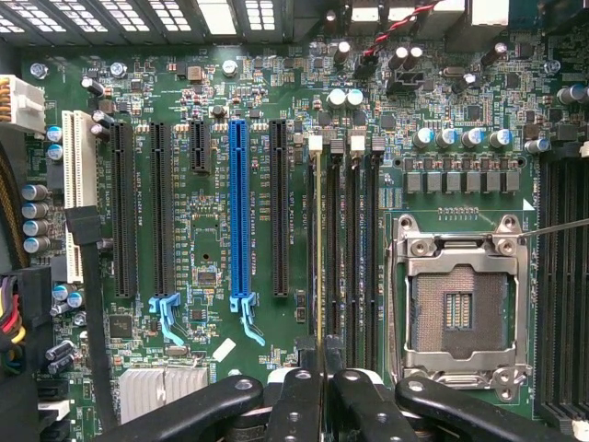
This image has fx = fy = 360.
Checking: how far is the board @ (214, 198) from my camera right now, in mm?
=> 195 mm
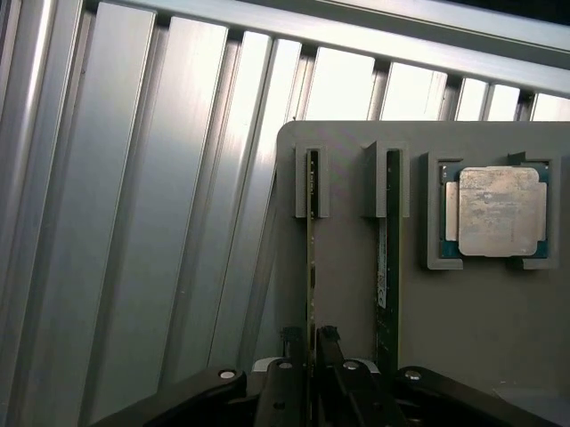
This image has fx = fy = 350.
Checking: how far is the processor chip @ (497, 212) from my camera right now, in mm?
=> 166 mm
